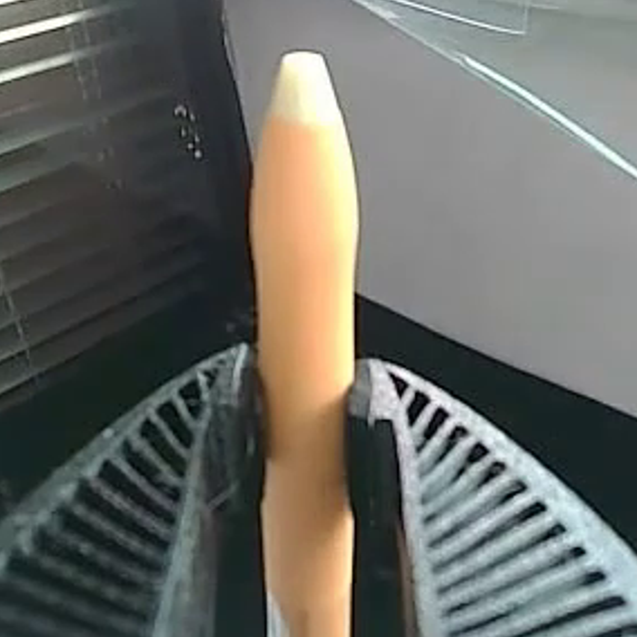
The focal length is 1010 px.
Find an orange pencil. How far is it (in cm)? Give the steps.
Pixel: (306, 200)
Edge pixels: (261, 407), (346, 407)
Size in pixels = 346 - 261 = 85 px
Real size ≈ 1.1 cm
Distance = focal length · real size / size in pixels = 1010 · 1.1 / 85 = 13.1 cm
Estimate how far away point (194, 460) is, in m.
0.110
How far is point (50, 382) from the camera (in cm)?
80.5
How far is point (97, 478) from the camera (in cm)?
10.4
